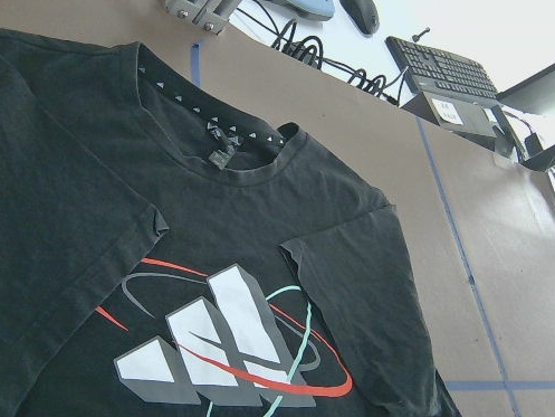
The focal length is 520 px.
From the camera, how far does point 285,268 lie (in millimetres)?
471

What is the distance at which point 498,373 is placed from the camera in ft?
2.039

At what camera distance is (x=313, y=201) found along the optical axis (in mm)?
537

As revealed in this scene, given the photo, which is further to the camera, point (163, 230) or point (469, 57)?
point (469, 57)

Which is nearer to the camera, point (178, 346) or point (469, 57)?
point (178, 346)

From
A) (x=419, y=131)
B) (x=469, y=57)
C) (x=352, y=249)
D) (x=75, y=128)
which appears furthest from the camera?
(x=469, y=57)

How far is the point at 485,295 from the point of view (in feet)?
2.256

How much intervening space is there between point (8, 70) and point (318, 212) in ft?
1.015

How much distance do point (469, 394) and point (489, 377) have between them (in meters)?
0.054

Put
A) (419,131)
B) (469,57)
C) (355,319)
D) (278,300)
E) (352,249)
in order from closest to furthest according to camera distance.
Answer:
(278,300), (355,319), (352,249), (419,131), (469,57)

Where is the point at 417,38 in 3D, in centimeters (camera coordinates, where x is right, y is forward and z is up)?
(33.1, 126.3, 40.4)

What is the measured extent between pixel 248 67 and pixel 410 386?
0.371m

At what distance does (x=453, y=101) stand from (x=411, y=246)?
53.4 centimetres

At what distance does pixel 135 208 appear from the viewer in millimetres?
394

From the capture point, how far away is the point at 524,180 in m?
0.985

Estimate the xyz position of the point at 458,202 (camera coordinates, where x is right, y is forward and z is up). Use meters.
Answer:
(0.260, 0.765, 0.008)

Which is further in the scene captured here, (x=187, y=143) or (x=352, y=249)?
(x=352, y=249)

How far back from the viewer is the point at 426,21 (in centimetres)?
138.9

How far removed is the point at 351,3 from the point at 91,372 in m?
0.976

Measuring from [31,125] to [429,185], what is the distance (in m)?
0.532

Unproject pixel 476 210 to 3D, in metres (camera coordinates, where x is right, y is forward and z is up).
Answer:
(0.294, 0.791, -0.004)

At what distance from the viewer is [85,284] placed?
13.39 inches

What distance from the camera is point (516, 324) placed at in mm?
704
